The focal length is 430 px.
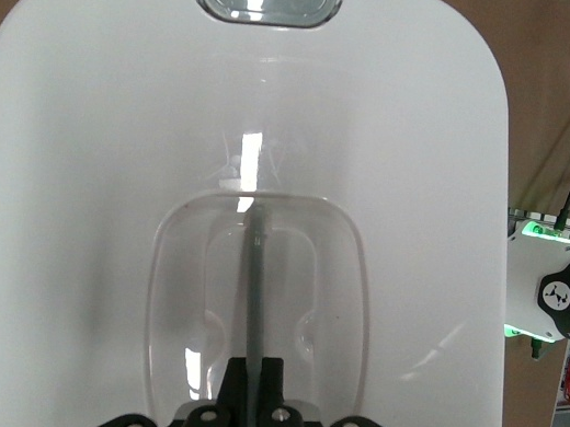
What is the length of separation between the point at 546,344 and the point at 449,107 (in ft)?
2.151

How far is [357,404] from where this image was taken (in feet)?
0.641

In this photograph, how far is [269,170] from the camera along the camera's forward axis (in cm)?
19.2

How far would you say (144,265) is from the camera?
187 mm

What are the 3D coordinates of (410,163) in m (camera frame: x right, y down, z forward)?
(0.057, -0.023, 0.193)

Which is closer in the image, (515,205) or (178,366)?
(178,366)

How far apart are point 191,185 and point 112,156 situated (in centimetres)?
3.5

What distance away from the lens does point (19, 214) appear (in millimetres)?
167

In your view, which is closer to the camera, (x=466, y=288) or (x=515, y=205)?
(x=466, y=288)

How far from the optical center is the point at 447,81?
0.188 meters

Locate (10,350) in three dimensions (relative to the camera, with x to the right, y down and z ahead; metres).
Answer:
(-0.111, 0.056, 0.168)

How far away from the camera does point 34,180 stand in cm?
16.9

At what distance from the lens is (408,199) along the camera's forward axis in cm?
19.5

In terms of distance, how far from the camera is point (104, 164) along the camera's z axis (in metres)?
0.181

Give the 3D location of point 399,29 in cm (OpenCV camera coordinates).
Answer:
(4.9, -8.0, 18.4)

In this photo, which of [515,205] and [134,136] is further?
[515,205]

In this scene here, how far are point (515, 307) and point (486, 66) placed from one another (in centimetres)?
52.6

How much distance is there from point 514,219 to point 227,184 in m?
0.612

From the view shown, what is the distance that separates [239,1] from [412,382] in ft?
0.608

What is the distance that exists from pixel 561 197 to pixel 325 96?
677 mm

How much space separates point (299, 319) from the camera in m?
0.195
